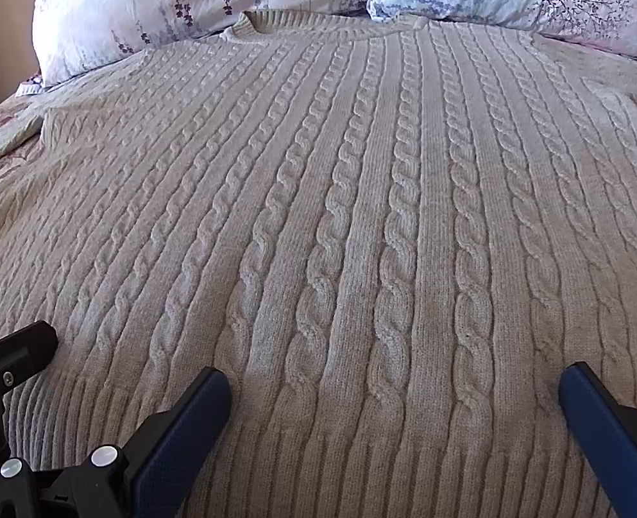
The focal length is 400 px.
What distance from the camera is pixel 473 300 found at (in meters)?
0.119

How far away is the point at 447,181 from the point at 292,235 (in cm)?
7.0

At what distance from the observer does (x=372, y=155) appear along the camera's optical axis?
182 millimetres

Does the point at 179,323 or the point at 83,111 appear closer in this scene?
the point at 179,323

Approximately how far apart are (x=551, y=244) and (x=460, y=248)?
36mm

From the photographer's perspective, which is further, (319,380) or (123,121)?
(123,121)

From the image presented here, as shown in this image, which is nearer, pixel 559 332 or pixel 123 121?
pixel 559 332

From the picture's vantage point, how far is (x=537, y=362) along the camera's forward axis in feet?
0.331

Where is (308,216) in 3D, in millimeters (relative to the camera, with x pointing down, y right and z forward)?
(-17, -4, 157)

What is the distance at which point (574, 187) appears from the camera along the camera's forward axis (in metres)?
0.149

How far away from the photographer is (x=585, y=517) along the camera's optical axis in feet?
0.225

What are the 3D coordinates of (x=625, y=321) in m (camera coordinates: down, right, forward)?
(0.022, 0.100, 0.101)

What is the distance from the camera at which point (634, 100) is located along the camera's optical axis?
20.5 centimetres

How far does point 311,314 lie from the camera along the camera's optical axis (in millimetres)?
127

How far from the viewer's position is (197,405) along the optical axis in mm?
94

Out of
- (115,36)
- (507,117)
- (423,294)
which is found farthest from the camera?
(115,36)

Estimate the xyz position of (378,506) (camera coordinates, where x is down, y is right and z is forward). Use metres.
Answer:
(0.063, 0.012, 0.085)

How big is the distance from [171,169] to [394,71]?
0.554 feet

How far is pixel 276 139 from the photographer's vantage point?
20.7 centimetres

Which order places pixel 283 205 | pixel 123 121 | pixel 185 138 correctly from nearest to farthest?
1. pixel 283 205
2. pixel 185 138
3. pixel 123 121

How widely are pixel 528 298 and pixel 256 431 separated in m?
0.094

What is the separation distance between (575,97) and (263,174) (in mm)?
212

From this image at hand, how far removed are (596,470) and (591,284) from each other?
71 millimetres
